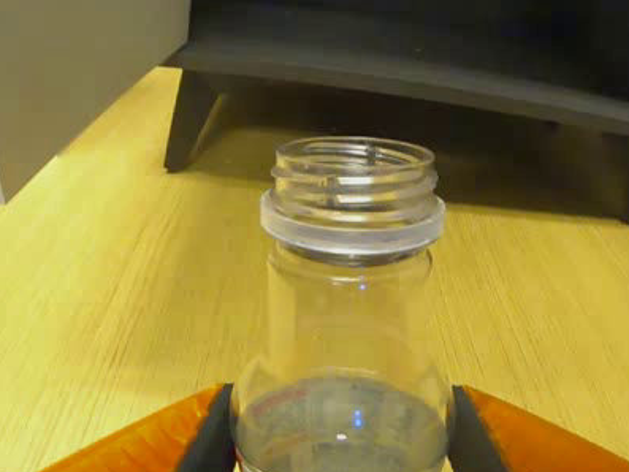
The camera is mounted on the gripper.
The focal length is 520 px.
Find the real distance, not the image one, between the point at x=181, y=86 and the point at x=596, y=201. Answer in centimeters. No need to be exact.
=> 39
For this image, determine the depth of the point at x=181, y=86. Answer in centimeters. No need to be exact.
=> 36
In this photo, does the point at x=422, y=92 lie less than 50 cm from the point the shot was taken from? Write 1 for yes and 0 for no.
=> 1
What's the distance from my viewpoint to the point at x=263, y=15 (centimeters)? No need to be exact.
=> 44
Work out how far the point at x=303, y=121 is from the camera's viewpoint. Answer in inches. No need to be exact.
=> 19
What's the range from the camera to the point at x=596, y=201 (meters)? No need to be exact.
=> 0.44
